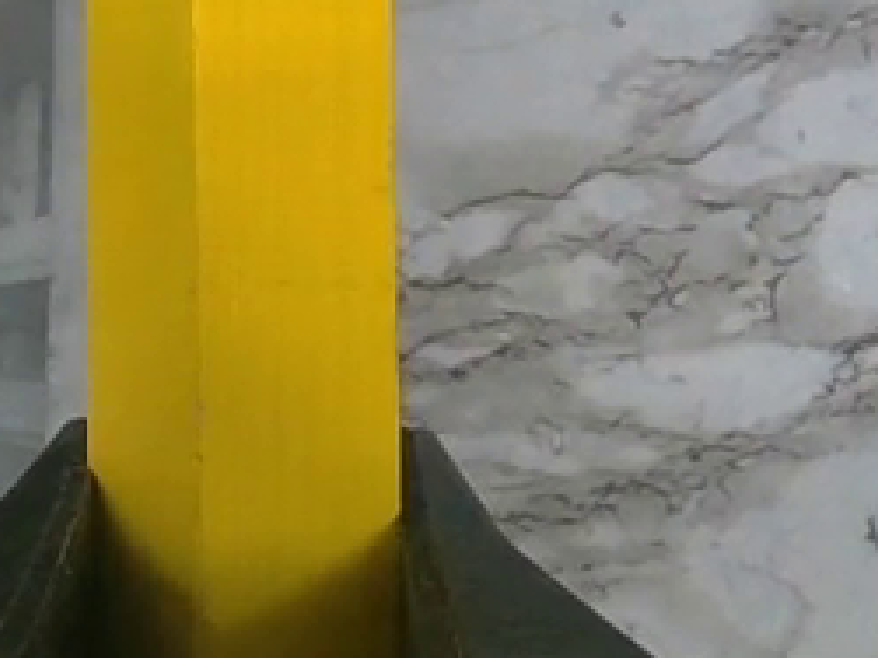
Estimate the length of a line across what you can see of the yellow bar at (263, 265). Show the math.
Actual size: about 2.8 cm
Opposite edges: (91, 267), (392, 264)
Size in pixels = sqrt((392 - 91)^2 + (267 - 264)^2) = 301 px
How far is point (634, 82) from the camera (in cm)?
40.5
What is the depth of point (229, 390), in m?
0.11
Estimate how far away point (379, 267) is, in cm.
11.7
